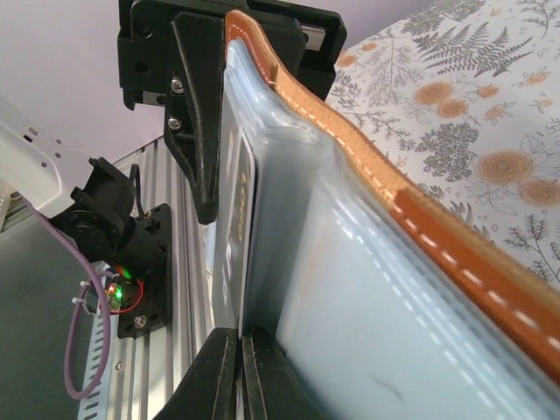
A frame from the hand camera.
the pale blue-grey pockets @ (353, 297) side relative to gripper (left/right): right
